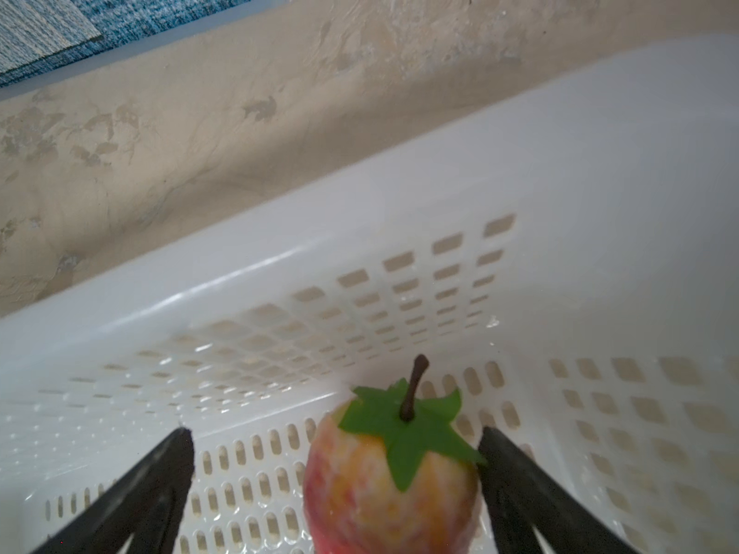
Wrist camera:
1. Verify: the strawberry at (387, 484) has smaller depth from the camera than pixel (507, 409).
Yes.
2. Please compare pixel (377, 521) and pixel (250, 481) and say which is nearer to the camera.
Pixel (377, 521).
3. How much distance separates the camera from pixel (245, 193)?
Roughly 17.8 cm.
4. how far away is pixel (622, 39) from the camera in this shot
Roughly 16.4 cm.
